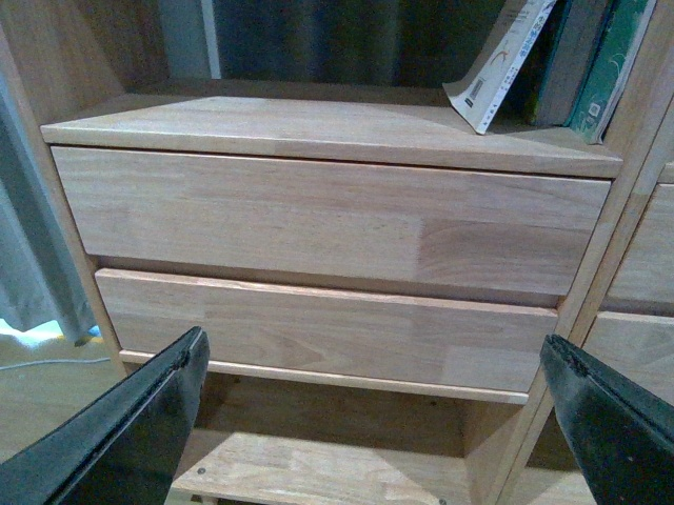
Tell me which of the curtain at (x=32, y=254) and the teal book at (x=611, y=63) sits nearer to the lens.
teal book

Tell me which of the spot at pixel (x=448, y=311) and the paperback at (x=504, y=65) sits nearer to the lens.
paperback at (x=504, y=65)

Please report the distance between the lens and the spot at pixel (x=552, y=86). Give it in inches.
16.8

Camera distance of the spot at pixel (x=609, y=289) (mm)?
431

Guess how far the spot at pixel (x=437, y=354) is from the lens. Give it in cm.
50.3

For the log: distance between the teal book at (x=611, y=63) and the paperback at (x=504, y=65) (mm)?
91

